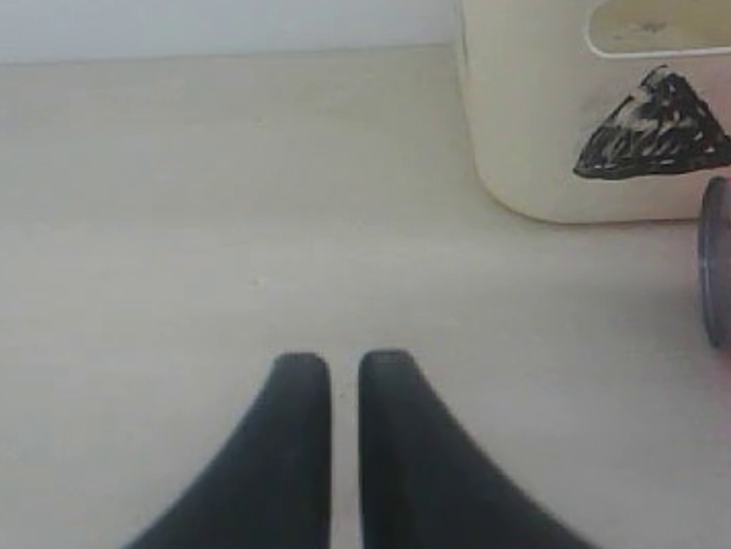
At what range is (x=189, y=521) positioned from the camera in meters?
0.079

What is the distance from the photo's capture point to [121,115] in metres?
0.622

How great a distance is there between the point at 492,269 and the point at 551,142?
2.53 inches

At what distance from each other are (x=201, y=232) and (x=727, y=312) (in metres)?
0.250

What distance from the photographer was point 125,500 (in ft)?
1.195

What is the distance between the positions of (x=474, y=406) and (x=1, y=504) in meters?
0.176

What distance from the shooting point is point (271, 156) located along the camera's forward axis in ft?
1.858

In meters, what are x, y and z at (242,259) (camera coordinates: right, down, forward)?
(-0.059, -0.007, 0.483)

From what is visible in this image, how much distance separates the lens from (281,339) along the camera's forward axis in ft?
1.420

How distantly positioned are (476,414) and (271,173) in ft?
0.708

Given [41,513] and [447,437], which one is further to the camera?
[41,513]

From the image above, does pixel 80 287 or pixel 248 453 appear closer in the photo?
pixel 248 453

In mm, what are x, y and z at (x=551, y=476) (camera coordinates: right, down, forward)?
(65, 70, 363)

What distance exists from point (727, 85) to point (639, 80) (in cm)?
3.8

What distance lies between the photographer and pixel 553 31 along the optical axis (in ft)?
1.379

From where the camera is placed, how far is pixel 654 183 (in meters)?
0.468

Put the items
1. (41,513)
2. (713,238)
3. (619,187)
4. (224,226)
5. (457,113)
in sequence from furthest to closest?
(457,113)
(224,226)
(619,187)
(713,238)
(41,513)

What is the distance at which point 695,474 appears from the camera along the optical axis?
361 millimetres

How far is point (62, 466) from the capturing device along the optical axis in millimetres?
379

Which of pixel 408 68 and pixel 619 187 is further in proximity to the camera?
pixel 408 68

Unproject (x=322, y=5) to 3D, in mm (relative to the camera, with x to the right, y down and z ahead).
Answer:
(-29, -183, 671)

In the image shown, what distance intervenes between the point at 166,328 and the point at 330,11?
0.314 m

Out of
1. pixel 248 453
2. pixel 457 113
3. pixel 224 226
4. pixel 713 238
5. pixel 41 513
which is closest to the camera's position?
pixel 248 453
